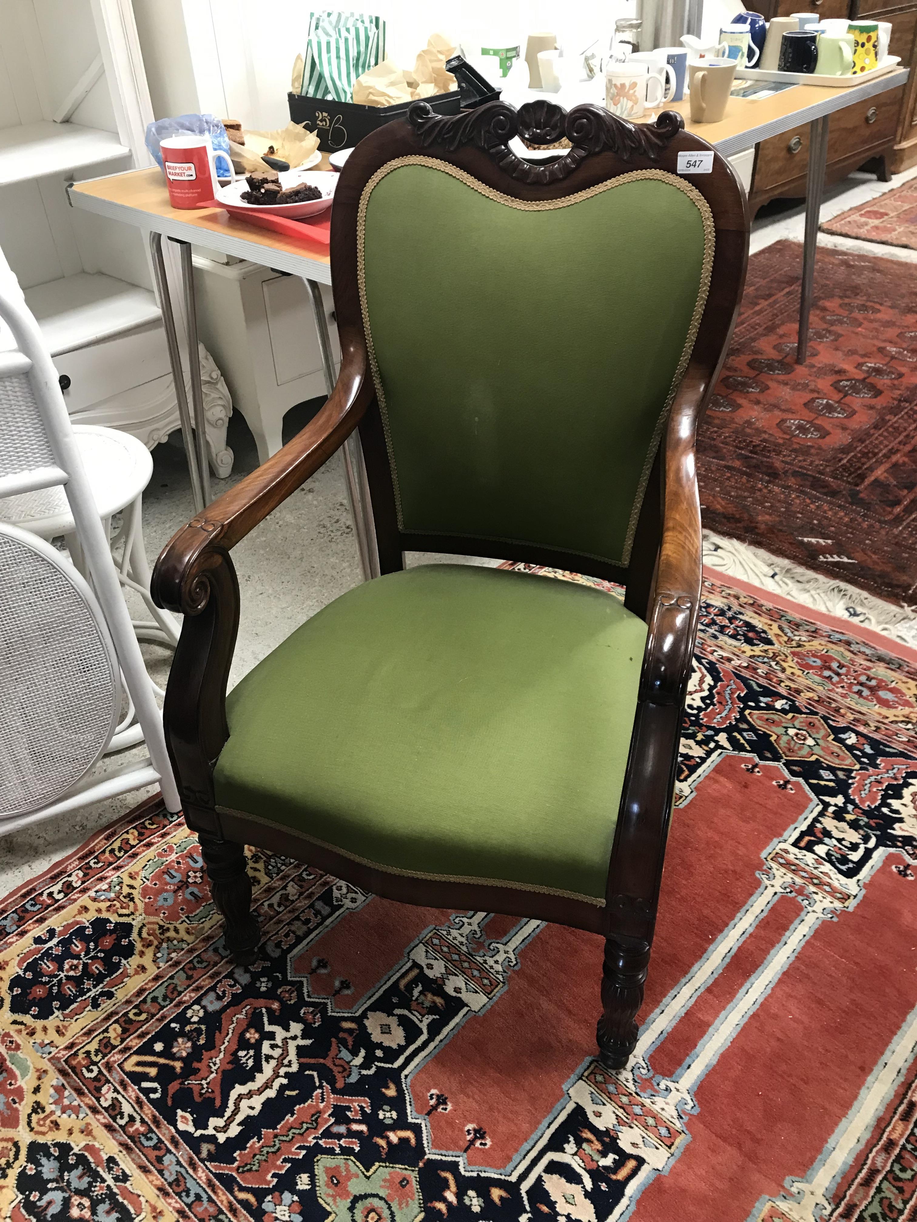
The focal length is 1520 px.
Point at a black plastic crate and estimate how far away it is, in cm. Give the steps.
Position in the image: (356, 116)
Opposite edges: (295, 122), (460, 106)
Apparent span = sqrt((460 - 295)**2 + (122 - 106)**2) = 166 px
Actual span ~ 28.6 cm
Distance from the camera = focal length * actual span / apparent span = 1520 * 28.6 / 166 = 261.9 cm
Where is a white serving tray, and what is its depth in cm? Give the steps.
Position in the image: (821, 78)
Opposite edges: (737, 76), (896, 66)
Apparent span = sqrt((896 - 737)**2 + (76 - 66)**2) = 159 px
Actual span ~ 31.5 cm
Distance from the camera = focal length * actual span / apparent span = 1520 * 31.5 / 159 = 301.1 cm
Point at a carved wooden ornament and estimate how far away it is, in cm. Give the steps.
Position in the image: (544, 132)
Opposite edges: (414, 130), (676, 135)
Apparent span = sqrt((676 - 414)**2 + (135 - 130)**2) = 262 px
Actual span ~ 33.5 cm
Distance from the camera = focal length * actual span / apparent span = 1520 * 33.5 / 262 = 194.4 cm
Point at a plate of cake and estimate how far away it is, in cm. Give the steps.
Position in the image: (280, 193)
Opposite edges: (219, 196), (333, 189)
Apparent span = sqrt((333 - 219)**2 + (196 - 189)**2) = 114 px
Actual span ~ 18.0 cm
Distance from the camera = focal length * actual span / apparent span = 1520 * 18.0 / 114 = 240.0 cm
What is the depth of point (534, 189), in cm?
196.8
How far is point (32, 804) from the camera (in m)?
2.192
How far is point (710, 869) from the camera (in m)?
2.203
